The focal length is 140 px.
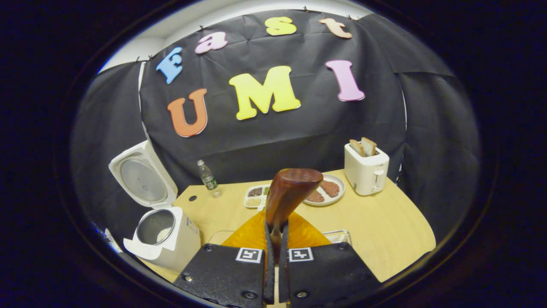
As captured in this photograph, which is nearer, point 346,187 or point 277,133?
point 346,187

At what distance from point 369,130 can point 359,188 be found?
48.1 centimetres

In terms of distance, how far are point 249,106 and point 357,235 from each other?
2.648 ft

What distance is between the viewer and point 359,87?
0.60m

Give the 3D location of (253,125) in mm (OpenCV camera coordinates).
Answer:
(-113, -196, 728)

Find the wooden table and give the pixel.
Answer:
(384, 223)

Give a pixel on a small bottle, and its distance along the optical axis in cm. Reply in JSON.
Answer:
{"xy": [207, 175], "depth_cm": 59.4}

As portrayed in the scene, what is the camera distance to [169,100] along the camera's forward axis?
2.003ft

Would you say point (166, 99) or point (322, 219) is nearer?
point (322, 219)

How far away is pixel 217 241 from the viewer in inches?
14.10

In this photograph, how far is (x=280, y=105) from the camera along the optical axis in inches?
27.25

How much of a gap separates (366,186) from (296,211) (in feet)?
0.90

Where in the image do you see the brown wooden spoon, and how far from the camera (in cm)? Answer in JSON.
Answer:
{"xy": [291, 193], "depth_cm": 8.3}

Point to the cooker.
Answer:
[164,235]

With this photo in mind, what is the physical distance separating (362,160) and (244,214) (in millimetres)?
496

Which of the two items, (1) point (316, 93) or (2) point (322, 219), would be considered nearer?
(2) point (322, 219)

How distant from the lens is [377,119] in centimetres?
64.1

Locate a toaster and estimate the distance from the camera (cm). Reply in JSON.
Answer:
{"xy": [366, 170], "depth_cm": 38.3}

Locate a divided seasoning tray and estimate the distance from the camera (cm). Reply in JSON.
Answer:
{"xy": [255, 197], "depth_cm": 57.8}

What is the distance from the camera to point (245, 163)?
790 millimetres

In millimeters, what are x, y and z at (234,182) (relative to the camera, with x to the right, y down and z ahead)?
(-251, 182, 833)

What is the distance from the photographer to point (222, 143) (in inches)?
29.95

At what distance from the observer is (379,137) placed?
67.8 cm
